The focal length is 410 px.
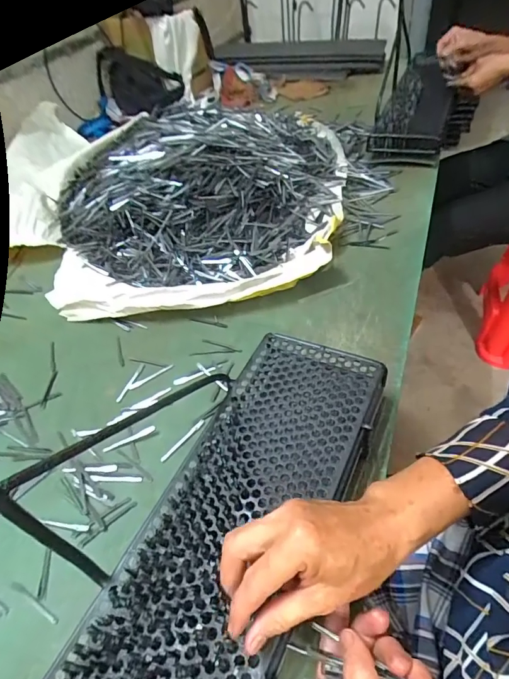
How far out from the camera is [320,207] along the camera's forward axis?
824mm

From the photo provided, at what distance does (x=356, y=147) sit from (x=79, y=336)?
0.80m

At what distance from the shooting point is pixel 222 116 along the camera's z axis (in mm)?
955

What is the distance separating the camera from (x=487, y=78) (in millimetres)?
925

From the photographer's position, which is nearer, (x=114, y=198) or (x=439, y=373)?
(x=114, y=198)

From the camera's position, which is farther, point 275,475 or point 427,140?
point 427,140

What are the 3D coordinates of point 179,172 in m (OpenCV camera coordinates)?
(-0.146, -0.324, 0.793)

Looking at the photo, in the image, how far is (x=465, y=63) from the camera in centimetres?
104.1

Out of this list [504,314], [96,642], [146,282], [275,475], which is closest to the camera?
[96,642]

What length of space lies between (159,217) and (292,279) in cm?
29.7

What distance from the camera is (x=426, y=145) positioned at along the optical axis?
873 millimetres

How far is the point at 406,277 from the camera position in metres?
0.65

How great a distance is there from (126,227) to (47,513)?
493 mm

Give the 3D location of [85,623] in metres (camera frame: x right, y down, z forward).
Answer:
(-0.131, 0.220, 0.317)

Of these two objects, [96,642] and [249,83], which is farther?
[249,83]

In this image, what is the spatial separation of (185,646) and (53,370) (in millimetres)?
442

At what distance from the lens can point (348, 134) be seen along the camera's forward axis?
1063 mm

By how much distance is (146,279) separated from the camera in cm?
68.6

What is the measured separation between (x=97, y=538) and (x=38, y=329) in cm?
39.5

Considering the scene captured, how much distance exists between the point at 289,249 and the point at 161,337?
25.7 centimetres

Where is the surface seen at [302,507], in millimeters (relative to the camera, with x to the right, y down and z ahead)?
(32, 113, 275)

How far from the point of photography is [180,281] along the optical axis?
2.208 feet

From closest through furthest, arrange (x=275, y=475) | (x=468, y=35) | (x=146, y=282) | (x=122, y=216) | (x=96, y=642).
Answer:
(x=96, y=642), (x=275, y=475), (x=146, y=282), (x=122, y=216), (x=468, y=35)
